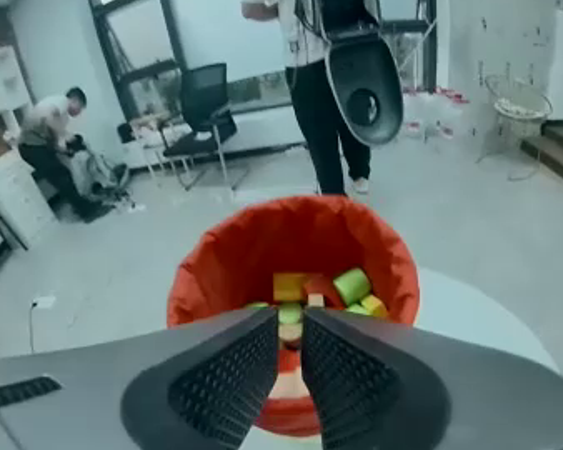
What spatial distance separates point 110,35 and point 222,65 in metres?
1.564

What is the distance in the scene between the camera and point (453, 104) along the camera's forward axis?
1.536 meters

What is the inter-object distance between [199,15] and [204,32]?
0.556 feet

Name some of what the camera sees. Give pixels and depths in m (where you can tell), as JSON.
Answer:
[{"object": "block", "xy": [287, 385]}, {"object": "container", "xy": [214, 269], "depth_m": 0.225}, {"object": "backpack", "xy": [325, 35]}]

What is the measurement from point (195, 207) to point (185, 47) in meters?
1.631

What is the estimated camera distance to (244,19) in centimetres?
184.0

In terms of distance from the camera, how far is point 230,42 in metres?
1.988

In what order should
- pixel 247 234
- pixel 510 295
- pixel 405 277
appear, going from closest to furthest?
pixel 405 277 → pixel 247 234 → pixel 510 295

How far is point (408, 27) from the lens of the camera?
1728 millimetres

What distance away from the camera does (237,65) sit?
2.138 metres

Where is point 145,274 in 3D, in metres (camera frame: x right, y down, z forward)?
(-0.783, 0.300, 1.385)

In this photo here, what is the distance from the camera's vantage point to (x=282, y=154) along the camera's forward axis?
236.0 centimetres

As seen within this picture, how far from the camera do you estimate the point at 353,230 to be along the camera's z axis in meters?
0.215

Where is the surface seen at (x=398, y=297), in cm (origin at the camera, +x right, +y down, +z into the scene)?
(7.1, 4.6, 14.6)

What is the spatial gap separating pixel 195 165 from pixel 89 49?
1736 millimetres

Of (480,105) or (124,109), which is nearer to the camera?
(480,105)

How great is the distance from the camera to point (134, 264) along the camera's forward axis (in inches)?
57.75

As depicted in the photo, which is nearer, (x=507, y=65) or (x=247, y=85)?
(x=507, y=65)
